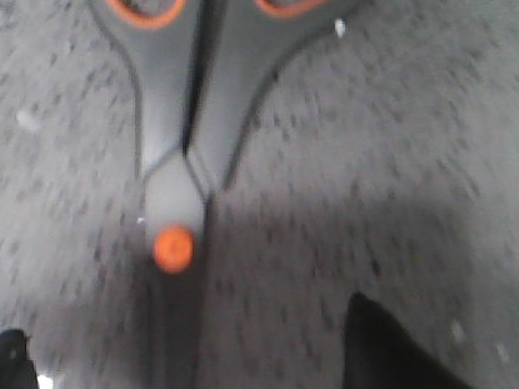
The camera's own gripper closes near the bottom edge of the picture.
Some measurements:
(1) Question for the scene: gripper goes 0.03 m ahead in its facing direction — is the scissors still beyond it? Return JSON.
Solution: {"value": true}
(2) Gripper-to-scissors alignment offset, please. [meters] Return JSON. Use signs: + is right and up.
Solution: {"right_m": 0.002, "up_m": 0.050}
